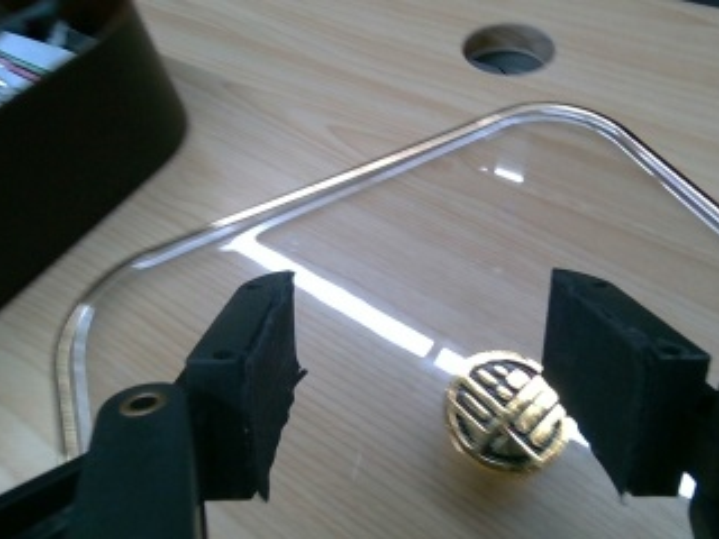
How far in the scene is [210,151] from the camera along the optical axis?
243 millimetres

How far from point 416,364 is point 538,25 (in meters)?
0.22

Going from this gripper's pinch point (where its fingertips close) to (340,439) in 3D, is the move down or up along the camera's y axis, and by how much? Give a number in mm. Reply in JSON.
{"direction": "down", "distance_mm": 48}

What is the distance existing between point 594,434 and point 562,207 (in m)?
0.14

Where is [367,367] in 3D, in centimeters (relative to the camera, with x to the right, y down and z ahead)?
(0.3, 3.4, 17.0)

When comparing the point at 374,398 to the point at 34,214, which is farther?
the point at 34,214

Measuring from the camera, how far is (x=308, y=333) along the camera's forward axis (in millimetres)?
181

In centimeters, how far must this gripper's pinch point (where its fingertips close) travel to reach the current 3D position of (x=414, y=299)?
7.2

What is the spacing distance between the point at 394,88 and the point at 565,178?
10.1cm

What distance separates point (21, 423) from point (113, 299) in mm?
52

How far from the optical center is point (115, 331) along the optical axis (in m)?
0.19

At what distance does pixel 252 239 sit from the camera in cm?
20.9

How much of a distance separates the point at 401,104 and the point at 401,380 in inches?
5.77

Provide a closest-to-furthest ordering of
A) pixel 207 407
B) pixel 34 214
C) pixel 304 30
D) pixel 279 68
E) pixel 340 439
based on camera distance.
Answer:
pixel 207 407, pixel 340 439, pixel 34 214, pixel 279 68, pixel 304 30

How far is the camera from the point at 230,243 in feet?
0.68

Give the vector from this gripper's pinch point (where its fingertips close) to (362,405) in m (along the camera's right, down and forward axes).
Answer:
(-0.012, 0.039, 0.051)

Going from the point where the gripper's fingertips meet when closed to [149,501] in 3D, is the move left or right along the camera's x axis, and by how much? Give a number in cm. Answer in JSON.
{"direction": "left", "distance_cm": 3.5}

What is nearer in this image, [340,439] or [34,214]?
[340,439]

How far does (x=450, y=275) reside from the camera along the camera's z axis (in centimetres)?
18.7

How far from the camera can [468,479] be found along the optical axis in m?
0.15

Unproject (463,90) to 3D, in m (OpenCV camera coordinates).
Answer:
(0.054, -0.092, 0.248)

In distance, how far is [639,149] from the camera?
0.692 feet

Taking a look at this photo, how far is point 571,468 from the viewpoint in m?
0.14

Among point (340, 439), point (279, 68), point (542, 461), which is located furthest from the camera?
point (279, 68)

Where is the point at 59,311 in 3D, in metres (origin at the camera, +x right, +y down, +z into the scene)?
(-0.120, 0.017, 0.199)

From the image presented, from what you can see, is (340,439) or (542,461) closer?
(542,461)

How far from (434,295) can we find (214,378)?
12.4cm
